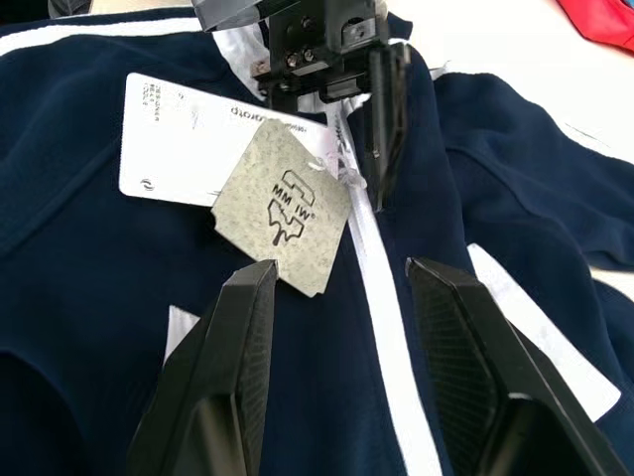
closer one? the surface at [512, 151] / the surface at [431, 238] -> Comparing the surface at [512, 151] with the surface at [431, 238], the nearer to the camera is the surface at [431, 238].
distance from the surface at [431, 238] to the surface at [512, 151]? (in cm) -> A straight line from the surface at [431, 238] to the surface at [512, 151] would be 10.9 centimetres long.
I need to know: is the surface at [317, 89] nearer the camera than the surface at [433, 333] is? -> no
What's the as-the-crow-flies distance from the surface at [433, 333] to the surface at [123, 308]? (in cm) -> The direct distance between the surface at [433, 333] and the surface at [123, 308] works out to 10.6 centimetres.
